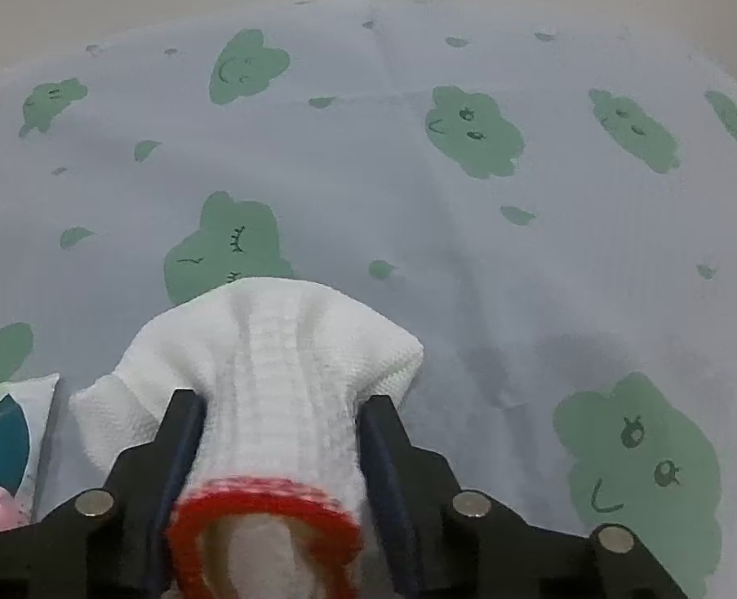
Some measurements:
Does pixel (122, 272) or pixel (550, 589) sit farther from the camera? pixel (122, 272)
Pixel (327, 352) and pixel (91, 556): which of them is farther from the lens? pixel (327, 352)
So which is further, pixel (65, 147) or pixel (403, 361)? pixel (65, 147)
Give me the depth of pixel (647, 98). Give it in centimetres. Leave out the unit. 24.4
